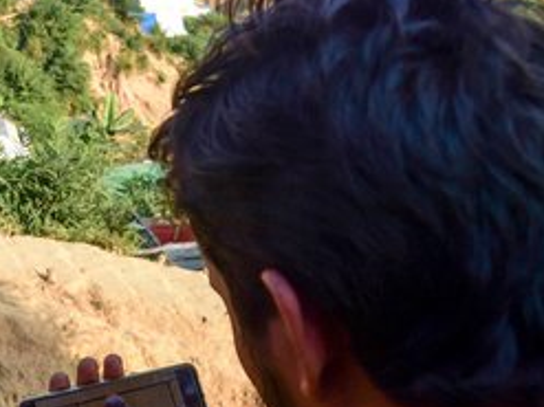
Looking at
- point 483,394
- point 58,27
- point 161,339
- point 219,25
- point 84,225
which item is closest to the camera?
point 483,394

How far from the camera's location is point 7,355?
17.8 ft

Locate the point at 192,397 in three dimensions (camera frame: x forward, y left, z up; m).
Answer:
(1.70, 0.15, -0.36)

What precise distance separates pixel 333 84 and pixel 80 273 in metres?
5.92

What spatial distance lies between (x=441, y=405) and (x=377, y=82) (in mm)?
276

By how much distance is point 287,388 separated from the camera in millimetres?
867

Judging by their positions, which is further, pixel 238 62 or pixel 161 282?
pixel 161 282

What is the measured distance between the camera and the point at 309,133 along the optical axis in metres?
0.78

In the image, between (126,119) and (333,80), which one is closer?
(333,80)

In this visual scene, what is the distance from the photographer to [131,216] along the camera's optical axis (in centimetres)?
995

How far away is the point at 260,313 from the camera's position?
2.78 feet

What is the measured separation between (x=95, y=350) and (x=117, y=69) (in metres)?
22.0

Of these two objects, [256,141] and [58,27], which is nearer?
[256,141]

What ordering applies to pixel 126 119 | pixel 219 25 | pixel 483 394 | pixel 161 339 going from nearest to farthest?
pixel 483 394, pixel 219 25, pixel 161 339, pixel 126 119

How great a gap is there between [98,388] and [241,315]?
86cm

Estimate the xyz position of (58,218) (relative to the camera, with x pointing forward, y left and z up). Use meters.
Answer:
(8.88, 2.10, -0.15)

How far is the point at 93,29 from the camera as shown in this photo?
27054 millimetres

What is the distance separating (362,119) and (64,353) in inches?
205

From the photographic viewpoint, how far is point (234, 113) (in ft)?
2.71

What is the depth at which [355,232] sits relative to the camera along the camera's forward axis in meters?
0.76

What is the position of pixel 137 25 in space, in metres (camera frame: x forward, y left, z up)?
(29.60, 4.32, 5.67)

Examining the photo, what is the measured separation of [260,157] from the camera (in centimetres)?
80

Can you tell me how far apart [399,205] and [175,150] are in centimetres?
25
